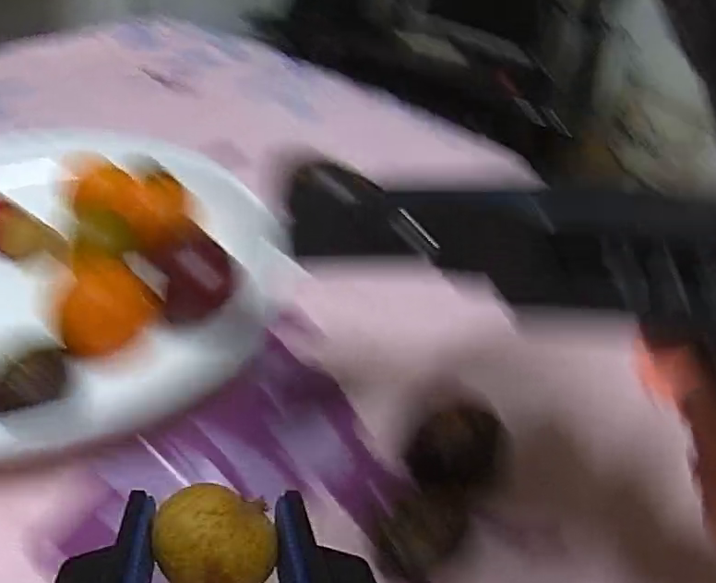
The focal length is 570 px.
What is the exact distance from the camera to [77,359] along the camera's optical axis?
20.4cm

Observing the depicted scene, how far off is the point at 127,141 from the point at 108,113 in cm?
14.6

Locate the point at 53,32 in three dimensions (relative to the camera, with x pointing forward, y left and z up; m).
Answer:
(0.964, 0.582, 0.561)

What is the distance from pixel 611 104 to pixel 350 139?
3.882ft

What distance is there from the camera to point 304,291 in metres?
0.285

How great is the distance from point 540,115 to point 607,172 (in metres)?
0.324

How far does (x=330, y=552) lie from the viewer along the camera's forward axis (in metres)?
0.096

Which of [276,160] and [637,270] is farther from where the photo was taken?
[276,160]

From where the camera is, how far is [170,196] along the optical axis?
10.49 inches

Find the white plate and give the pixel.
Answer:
(184, 391)

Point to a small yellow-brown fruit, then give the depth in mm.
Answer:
[215, 543], 101 mm

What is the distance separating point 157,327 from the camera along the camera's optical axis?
0.232m

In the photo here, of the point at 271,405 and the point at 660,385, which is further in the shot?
the point at 660,385

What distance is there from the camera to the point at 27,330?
0.217 m

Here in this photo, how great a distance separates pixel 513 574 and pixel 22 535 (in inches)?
6.79

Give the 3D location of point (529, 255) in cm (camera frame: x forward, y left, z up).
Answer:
(10.4, -3.3, 0.7)

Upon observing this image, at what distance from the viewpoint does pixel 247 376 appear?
0.750ft

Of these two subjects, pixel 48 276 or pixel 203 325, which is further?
pixel 48 276

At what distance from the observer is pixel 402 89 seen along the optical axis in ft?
3.847
